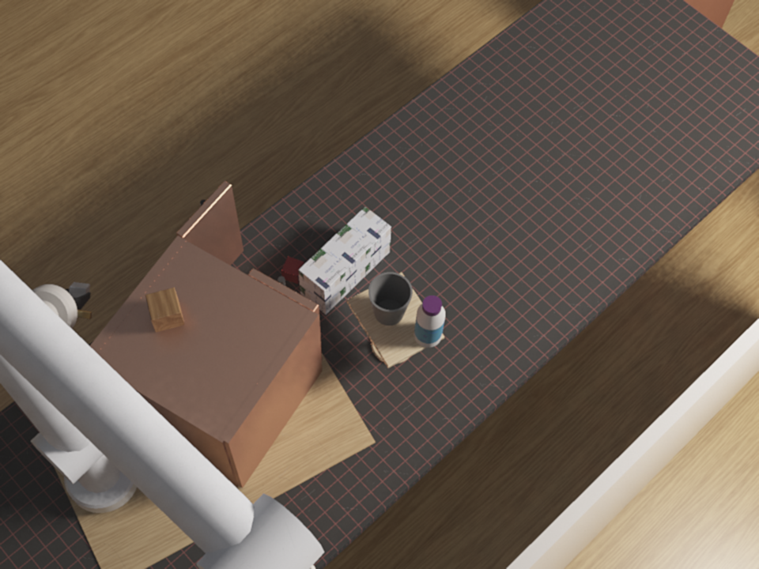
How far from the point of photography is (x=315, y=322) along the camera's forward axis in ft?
5.467

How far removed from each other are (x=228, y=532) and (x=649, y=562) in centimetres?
163.4

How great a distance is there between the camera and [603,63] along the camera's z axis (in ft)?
7.152

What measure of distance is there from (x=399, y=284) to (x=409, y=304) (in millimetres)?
57

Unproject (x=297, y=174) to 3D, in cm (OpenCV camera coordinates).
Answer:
(-21.8, -29.4, 290.5)

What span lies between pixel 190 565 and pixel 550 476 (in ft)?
3.556

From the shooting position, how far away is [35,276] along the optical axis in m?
2.750

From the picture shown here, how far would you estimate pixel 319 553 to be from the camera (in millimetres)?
1089

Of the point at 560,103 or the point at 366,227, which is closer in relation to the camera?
the point at 366,227

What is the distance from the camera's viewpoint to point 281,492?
176.6 centimetres

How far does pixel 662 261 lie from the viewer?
2.808m

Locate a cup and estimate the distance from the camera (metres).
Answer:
(390,297), 1.801 metres

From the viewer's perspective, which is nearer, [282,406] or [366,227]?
[282,406]

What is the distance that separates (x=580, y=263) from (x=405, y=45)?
133.8 cm

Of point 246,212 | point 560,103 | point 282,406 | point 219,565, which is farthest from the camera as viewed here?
point 246,212

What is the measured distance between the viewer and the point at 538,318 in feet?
6.303

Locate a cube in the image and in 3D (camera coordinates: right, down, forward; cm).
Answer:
(292, 269), at (-15.4, -2.6, 191.9)

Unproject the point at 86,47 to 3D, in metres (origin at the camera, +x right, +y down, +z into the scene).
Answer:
(-0.829, -0.672, 3.082)

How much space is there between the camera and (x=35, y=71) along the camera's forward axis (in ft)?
9.971
